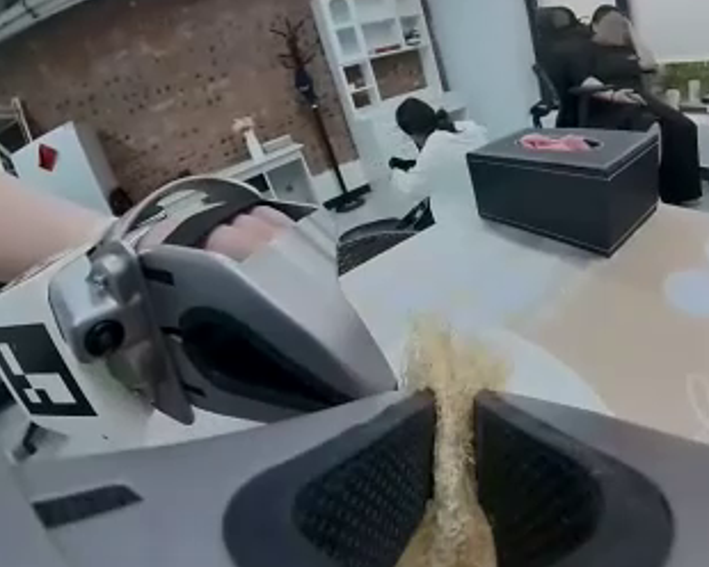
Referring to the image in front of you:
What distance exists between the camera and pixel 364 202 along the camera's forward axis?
10.771 feet

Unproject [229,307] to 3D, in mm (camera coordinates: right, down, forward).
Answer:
(-46, 9, 133)

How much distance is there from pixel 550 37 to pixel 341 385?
2.252 meters

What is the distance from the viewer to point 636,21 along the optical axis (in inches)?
55.89

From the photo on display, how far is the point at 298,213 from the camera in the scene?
7.42 inches

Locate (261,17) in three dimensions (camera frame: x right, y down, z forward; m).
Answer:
(-0.949, -2.232, 2.553)

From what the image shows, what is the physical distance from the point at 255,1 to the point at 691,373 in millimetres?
3579

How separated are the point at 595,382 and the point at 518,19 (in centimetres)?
322.1

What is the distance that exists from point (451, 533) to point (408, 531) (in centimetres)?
1.6

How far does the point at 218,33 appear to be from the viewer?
2.529 metres

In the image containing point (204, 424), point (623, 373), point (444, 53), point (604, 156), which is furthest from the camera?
point (444, 53)

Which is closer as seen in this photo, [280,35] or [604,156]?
[604,156]

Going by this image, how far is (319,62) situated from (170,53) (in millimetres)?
1286

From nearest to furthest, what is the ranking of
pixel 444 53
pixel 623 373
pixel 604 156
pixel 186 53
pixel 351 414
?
1. pixel 351 414
2. pixel 623 373
3. pixel 604 156
4. pixel 186 53
5. pixel 444 53

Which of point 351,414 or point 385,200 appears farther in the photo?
point 385,200

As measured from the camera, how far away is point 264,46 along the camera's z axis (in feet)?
8.720

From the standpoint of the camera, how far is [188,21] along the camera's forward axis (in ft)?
7.958

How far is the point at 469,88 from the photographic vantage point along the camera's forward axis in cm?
303.8

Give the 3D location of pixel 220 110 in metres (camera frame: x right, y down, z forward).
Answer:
(-1.211, -1.410, 2.786)

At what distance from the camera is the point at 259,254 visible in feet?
0.443

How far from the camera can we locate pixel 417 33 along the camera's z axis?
2.851m

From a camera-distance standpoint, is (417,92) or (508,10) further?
(417,92)

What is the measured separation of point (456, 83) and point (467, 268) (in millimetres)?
3598
